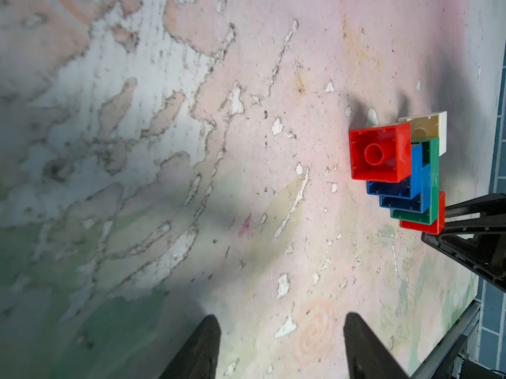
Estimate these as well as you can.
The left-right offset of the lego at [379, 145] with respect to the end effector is 0.058 metres right.
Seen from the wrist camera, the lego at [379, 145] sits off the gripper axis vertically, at 0.043 metres up.
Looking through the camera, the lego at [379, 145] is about 0.140 metres away.
